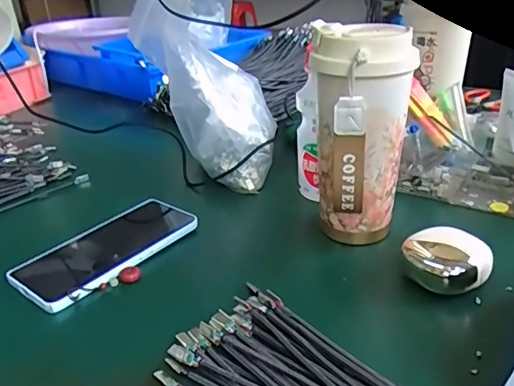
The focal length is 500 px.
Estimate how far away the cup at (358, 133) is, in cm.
42.5
